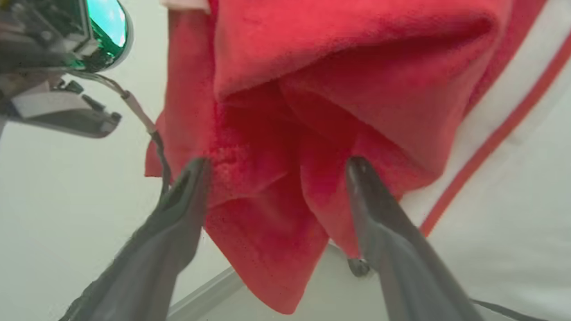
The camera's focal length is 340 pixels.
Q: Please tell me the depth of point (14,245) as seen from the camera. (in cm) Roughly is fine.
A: ~58 cm
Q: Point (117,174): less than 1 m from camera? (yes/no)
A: yes
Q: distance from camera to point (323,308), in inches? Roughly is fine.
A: ~33 in
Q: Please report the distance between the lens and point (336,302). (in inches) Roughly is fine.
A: ~34 in
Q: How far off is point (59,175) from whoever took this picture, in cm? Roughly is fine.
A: ~59 cm
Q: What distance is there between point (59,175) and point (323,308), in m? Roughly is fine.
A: ~0.65 m
